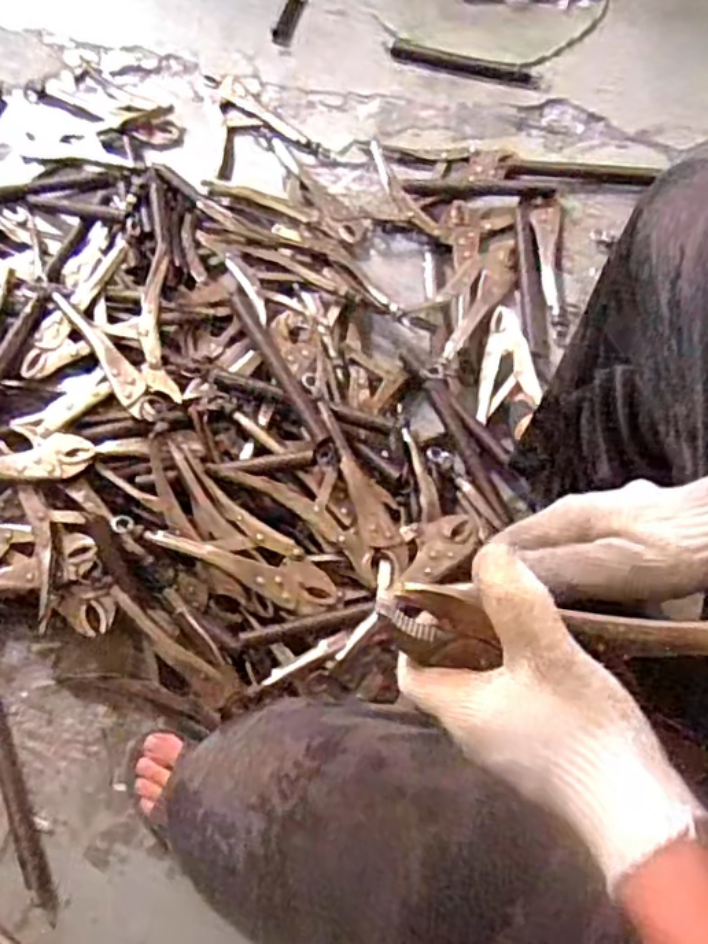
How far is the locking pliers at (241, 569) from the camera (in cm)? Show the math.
Opposite edges: (157, 529), (325, 609)
Real span parallel to the image plane ≈ 19.3 cm
Span in pixels = √((325 - 157)² + (609 - 529)²) = 186 px
Focal length ≈ 780 px
Depth = focal length × real span / span in pixels = 780 × 19.3 / 186 = 80.9 cm
